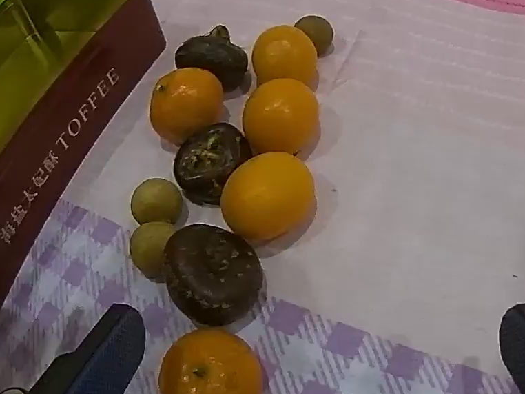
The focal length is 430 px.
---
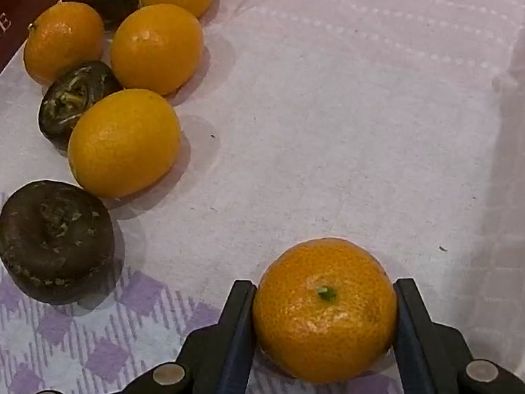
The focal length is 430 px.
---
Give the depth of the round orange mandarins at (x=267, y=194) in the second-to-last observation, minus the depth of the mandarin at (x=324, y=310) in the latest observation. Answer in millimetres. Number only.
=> 69
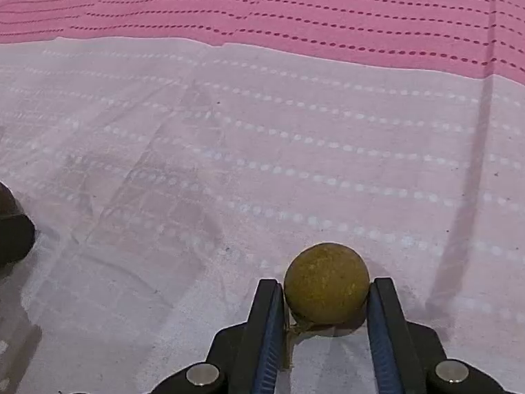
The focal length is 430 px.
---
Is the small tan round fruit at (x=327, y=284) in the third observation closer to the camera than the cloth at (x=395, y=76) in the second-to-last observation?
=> yes
